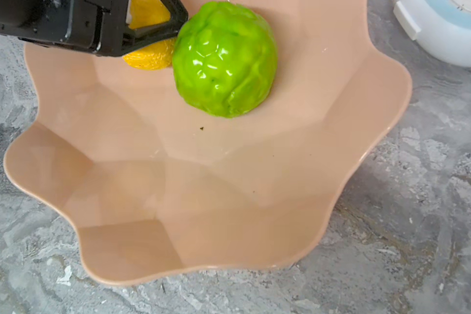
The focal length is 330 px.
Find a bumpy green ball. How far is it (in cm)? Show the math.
Pixel: (225, 57)
Endpoints: (176, 43), (274, 76)
Apparent size = √((274 − 176)² + (76 − 43)²) = 103 px
True size ≈ 6.8 cm
Depth = focal length × true size / apparent size = 330 × 6.8 / 103 = 21.8 cm
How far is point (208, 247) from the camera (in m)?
0.183
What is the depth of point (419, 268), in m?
0.195
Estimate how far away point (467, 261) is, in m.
0.191
